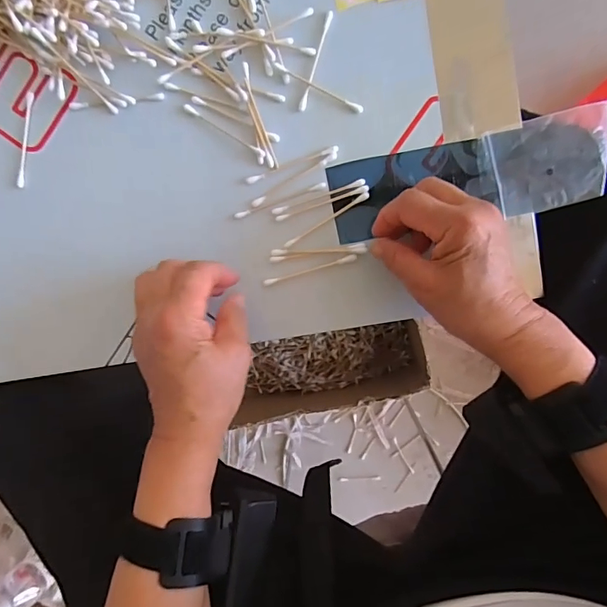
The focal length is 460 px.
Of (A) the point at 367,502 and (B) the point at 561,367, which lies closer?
(B) the point at 561,367

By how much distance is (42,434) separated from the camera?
361mm

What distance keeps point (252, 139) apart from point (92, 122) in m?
0.126

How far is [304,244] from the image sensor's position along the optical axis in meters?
0.353

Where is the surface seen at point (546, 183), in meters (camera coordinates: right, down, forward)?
(0.177, -0.088, 0.335)

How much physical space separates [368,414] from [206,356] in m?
0.583

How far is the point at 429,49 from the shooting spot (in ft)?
1.107

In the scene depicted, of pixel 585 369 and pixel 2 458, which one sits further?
pixel 2 458

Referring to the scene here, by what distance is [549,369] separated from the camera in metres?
0.263

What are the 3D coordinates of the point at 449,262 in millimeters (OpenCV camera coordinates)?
(87, -25, 276)

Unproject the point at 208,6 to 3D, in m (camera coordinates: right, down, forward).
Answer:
(-0.072, -0.223, 0.342)

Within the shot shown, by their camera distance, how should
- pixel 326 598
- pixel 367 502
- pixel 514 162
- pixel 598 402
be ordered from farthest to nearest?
1. pixel 367 502
2. pixel 514 162
3. pixel 326 598
4. pixel 598 402

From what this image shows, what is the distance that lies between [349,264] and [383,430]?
538mm

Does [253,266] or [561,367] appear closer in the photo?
[561,367]

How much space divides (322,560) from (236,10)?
40.2 centimetres

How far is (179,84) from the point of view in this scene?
1.128ft

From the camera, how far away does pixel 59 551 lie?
34.4 cm

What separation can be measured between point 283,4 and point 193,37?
7.1 centimetres

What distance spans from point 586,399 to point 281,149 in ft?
0.849

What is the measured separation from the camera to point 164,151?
0.353 m

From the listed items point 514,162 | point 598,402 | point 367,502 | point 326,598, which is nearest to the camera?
point 598,402

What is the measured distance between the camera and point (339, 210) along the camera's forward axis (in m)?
0.349

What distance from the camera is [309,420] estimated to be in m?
0.822
